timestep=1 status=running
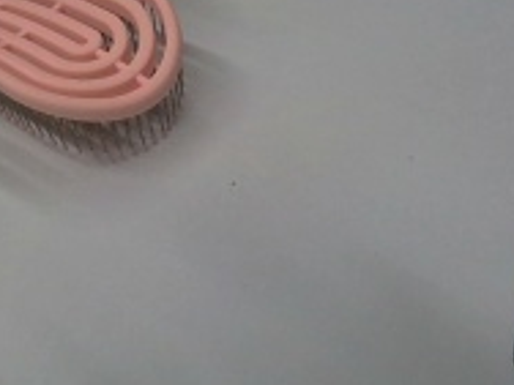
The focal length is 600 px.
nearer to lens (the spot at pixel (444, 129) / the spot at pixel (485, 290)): The spot at pixel (485, 290).
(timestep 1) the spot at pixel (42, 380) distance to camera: 6.4 in.
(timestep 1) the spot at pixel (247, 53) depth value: 10.1 in.
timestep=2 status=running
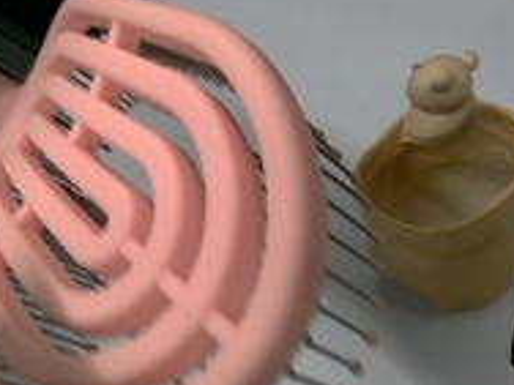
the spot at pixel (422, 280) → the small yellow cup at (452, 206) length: 2.0 in.
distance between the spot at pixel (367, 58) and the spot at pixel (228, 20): 5.5 in.
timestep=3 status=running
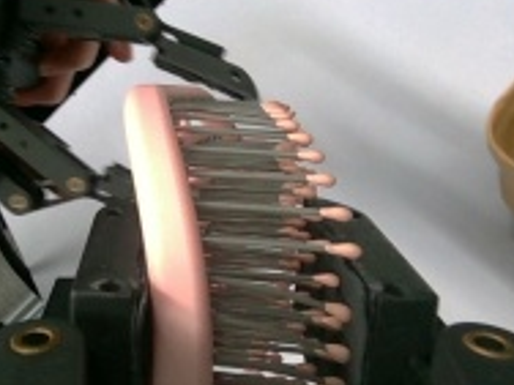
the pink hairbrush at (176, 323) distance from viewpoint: 3.1 in.
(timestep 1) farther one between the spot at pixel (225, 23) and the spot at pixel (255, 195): The spot at pixel (225, 23).
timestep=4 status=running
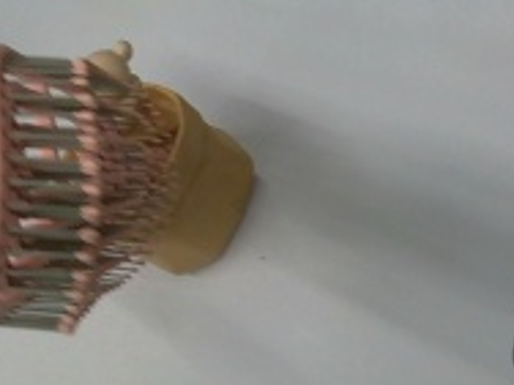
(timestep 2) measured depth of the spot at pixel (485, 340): 11.7 in.
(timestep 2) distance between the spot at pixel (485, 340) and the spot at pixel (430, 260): 2.3 in.
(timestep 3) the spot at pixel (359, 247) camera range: 3.6 in.
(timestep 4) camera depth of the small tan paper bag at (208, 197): 11.2 in.
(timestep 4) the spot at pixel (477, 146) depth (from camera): 11.7 in.
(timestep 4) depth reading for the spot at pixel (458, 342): 10.3 in.
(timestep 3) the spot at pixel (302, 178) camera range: 4.1 in.
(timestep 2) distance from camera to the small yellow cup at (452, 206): 12.7 in.
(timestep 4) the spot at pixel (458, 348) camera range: 10.3 in.
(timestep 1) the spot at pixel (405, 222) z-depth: 7.7 in.
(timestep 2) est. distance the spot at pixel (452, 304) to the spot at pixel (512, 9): 8.9 in.
